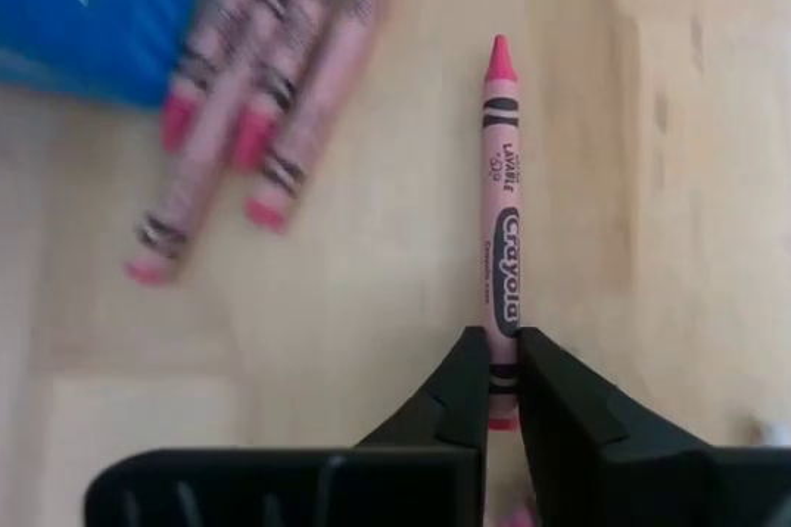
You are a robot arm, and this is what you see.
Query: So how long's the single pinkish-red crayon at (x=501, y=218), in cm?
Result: 9.2
